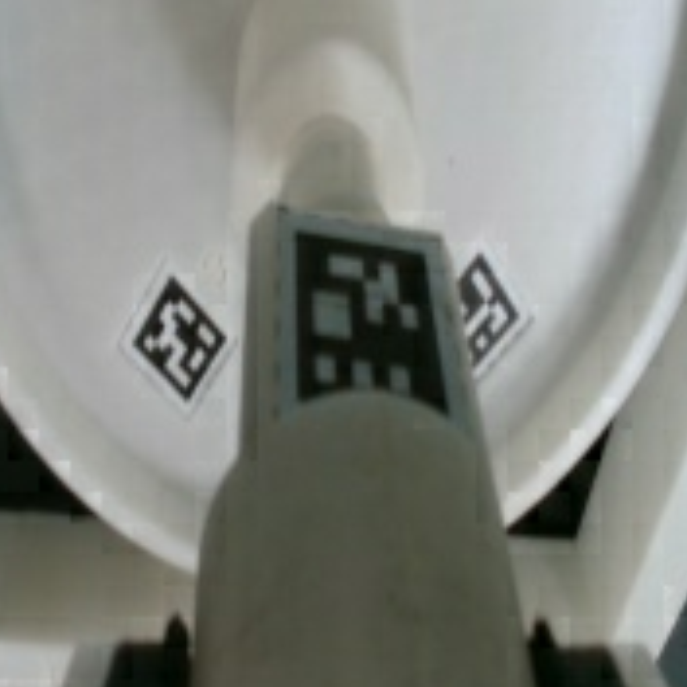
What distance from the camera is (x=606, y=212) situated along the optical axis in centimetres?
17.9

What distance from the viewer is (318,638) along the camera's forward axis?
2.64 inches

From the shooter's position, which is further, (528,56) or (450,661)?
(528,56)

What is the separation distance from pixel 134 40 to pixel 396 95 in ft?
0.218

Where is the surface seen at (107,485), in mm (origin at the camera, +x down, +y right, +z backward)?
(25, -75, -194)

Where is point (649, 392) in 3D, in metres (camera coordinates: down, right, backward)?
(0.008, 0.094, -0.192)

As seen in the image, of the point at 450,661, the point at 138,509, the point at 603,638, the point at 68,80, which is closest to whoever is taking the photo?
the point at 450,661

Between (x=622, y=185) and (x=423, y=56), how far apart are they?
0.062 meters

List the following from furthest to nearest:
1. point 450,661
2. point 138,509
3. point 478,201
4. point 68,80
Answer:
point 138,509 → point 478,201 → point 68,80 → point 450,661

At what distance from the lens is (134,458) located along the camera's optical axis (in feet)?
0.664

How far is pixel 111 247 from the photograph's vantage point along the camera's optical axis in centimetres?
17.5

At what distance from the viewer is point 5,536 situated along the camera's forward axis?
0.211 meters

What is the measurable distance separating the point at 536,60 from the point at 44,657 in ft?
0.599

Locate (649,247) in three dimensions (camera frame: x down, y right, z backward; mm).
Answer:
(-15, 88, -180)

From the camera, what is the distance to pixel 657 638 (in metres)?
0.221

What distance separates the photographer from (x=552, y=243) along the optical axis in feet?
0.599

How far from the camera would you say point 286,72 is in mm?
135

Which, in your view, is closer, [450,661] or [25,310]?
[450,661]

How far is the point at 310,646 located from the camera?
2.63 inches

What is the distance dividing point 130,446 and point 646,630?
18.1cm

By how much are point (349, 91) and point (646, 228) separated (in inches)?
3.82

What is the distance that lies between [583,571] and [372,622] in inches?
7.37

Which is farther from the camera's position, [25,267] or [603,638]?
[603,638]
